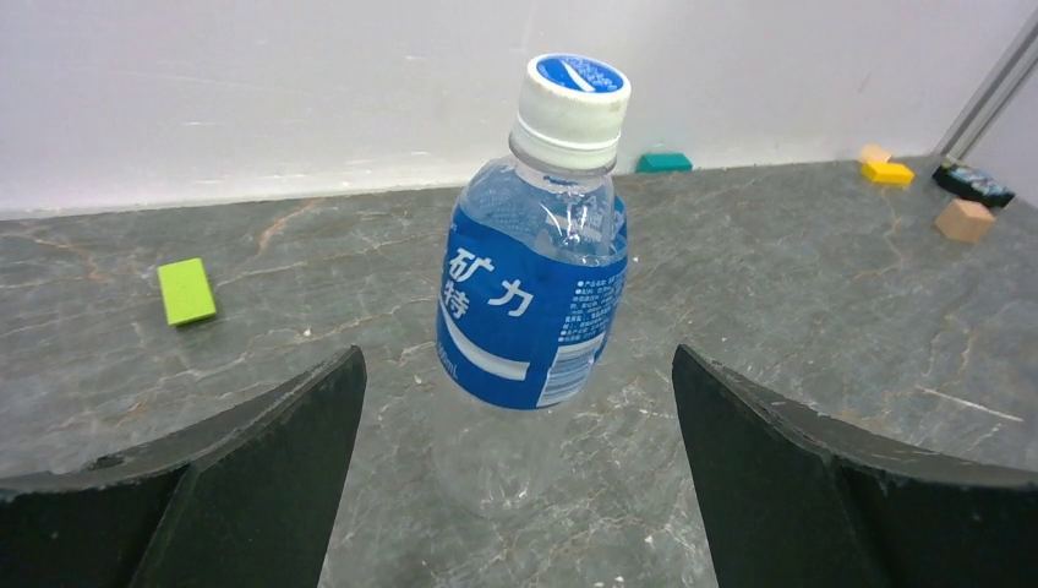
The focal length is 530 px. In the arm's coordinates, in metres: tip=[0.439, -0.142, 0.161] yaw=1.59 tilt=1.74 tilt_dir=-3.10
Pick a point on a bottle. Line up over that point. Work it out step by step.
Bottle: pixel (535, 257)
Going straight down, the gripper lands at: (487, 573)
Error right in the image ≈ 0.002 m
Error up in the image ≈ 0.024 m
Image right, in the arm's axes = (cos(yaw), sin(yaw)) = (cos(1.59), sin(1.59)) = (-0.019, 1.000)
Image up, in the arm's axes = (-sin(yaw), cos(yaw)) = (-1.000, -0.019)
Move = error right × image right + error up × image up = 0.002 × (-0.019, 1.000) + 0.024 × (-1.000, -0.019) = (-0.024, 0.002) m
Target = tip + move = (0.439, -0.142) + (-0.024, 0.002) = (0.415, -0.140) m
Length of the move = √((-0.024)² + 0.002²) = 0.024 m
Lined up before the move (within 0.02 m)? 0.024 ≥ 0.02, so no
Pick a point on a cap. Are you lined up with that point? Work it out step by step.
Cap: pixel (574, 94)
Going straight down, the gripper lands at: (487, 573)
Error right in the image ≈ 0.007 m
Error up in the image ≈ 0.033 m
Image right, in the arm's axes = (cos(yaw), sin(yaw)) = (cos(1.59), sin(1.59)) = (-0.019, 1.000)
Image up, in the arm's axes = (-sin(yaw), cos(yaw)) = (-1.000, -0.019)
Move = error right × image right + error up × image up = 0.007 × (-0.019, 1.000) + 0.033 × (-1.000, -0.019) = (-0.033, 0.006) m
Target = tip + move = (0.439, -0.142) + (-0.033, 0.006) = (0.406, -0.136) m
Length of the move = √((-0.033)² + 0.006²) = 0.034 m
Lined up (within 0.02 m)? 0.034 ≥ 0.02, so no
